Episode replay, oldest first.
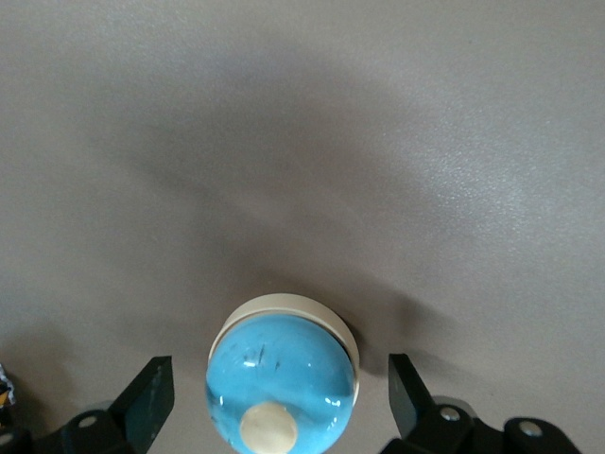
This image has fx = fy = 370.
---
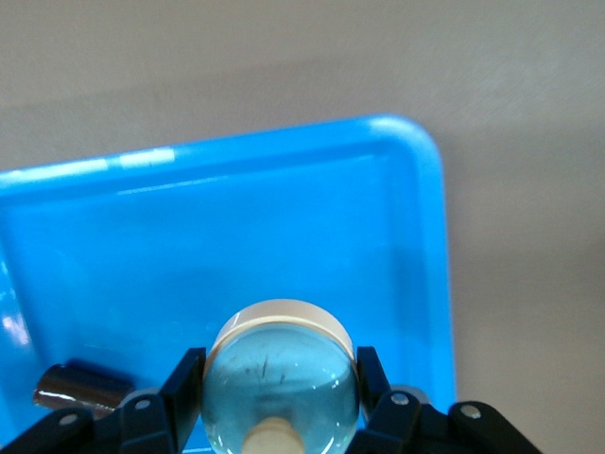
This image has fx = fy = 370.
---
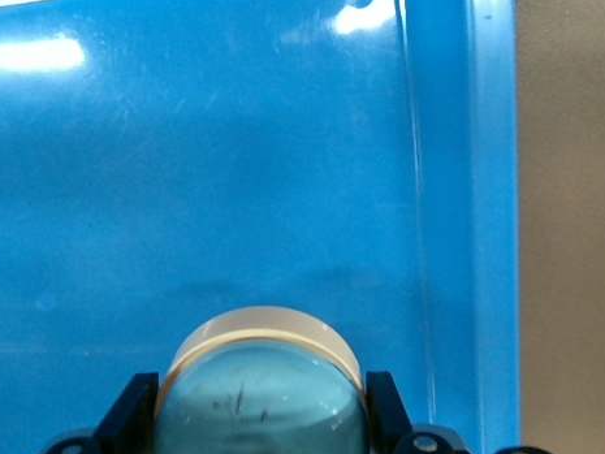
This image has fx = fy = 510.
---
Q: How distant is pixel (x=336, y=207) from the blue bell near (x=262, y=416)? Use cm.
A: 8.2 centimetres.
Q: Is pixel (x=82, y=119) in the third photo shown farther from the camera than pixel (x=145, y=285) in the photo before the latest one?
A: No.
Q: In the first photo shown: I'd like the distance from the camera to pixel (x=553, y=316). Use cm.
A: 14.3 centimetres.
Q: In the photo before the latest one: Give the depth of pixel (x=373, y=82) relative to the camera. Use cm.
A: 23.4 centimetres.
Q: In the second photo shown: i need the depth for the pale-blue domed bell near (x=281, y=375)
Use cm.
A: 12.0 centimetres.
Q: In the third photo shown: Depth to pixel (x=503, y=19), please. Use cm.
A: 13.6 centimetres.
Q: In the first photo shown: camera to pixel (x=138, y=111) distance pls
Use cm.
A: 14.6 centimetres.
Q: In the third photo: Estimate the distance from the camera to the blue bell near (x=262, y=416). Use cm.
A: 12.1 centimetres.
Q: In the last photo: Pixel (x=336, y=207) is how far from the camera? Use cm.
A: 18.1 centimetres.
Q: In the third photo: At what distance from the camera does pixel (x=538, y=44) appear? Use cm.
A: 16.8 centimetres.
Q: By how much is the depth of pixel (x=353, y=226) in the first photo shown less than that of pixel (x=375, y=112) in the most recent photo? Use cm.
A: 2.5 centimetres.
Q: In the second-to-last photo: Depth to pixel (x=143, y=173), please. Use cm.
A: 22.0 centimetres.
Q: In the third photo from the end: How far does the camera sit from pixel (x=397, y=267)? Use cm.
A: 14.7 centimetres.
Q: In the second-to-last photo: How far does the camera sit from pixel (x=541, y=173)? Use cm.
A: 24.3 centimetres.
